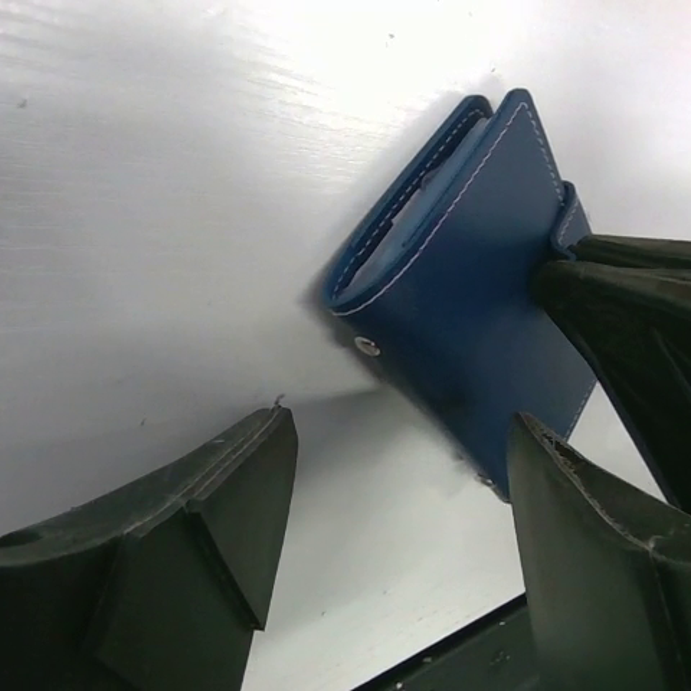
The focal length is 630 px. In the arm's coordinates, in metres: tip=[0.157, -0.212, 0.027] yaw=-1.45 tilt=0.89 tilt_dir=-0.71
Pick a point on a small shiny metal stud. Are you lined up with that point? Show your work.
Small shiny metal stud: pixel (370, 347)
Where the gripper would land if lowered straight down: (343, 394)
Offset right in the picture ≈ 0.001 m
Offset up in the picture ≈ 0.016 m
Picture right, in the arm's axes = (cos(yaw), sin(yaw)) = (cos(-1.45), sin(-1.45)) = (0.121, -0.993)
Picture up, in the arm's axes = (-sin(yaw), cos(yaw)) = (0.993, 0.121)
Move = offset right · picture right + offset up · picture up = 0.001 · (0.121, -0.993) + 0.016 · (0.993, 0.121) = (0.016, 0.001) m
Goal = tip + move = (0.157, -0.212) + (0.016, 0.001) = (0.173, -0.211) m
Length of the move = √(0.016² + 0.001²) = 0.016 m
Lined up (within 0.02 m)? 0.016 < 0.02, so yes
